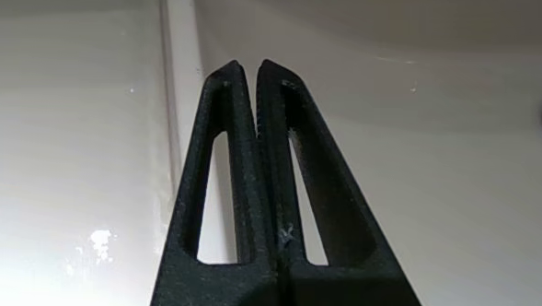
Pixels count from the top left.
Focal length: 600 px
[request] How far does the camera sit from the basin at x=484, y=10?
[reply] 18.7 inches
[request] How much more distant than the spot at pixel x=2, y=100 is the spot at pixel x=422, y=17?
[reply] 4.7 inches
[request] please estimate depth for the spot at pixel x=58, y=194
[reply] 12.3 inches
[request] The spot at pixel x=457, y=81: more than 12 inches from the lens or not?
[reply] yes
[request] Depth to the spot at pixel x=502, y=291, please.
[reply] 14.6 inches
[request] How far is the spot at pixel x=2, y=100 to the basin at x=484, y=10?
[reply] 14.3 inches
[request] I want to know how far the spot at pixel x=487, y=284 is from the spot at pixel x=502, y=291.
[reply] 0.4 inches
